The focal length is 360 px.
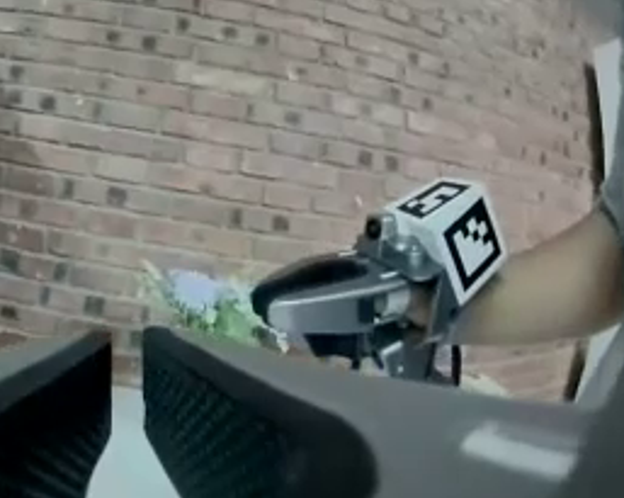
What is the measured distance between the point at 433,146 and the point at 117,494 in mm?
1031

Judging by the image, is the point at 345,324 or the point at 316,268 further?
the point at 316,268

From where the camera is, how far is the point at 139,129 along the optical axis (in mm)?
682

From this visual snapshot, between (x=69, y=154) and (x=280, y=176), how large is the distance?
0.474 m

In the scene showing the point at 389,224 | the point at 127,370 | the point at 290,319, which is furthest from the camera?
the point at 127,370

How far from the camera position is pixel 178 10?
688 millimetres

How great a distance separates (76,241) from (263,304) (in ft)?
1.749

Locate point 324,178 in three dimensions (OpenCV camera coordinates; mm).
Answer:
(32, -161, 894)

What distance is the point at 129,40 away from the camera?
0.645m

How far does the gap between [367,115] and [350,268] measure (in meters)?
0.693

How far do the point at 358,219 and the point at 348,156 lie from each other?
152 millimetres

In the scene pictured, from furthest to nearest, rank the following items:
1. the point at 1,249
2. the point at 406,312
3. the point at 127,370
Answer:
1. the point at 127,370
2. the point at 1,249
3. the point at 406,312

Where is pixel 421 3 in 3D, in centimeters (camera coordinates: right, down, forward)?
(38.2, -68.1, 101.7)

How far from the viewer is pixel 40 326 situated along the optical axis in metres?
0.638

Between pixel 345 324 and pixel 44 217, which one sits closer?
pixel 345 324

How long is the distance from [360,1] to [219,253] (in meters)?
0.765

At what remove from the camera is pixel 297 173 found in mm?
861

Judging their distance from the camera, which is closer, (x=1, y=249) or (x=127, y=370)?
(x=1, y=249)

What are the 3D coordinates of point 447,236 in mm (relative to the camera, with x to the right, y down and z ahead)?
(99, -7, 291)

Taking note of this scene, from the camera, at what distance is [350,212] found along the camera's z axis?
93.7cm

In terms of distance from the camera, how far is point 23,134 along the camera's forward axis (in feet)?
1.848

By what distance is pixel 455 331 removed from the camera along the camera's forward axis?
1.008ft

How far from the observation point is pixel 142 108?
67.8 centimetres
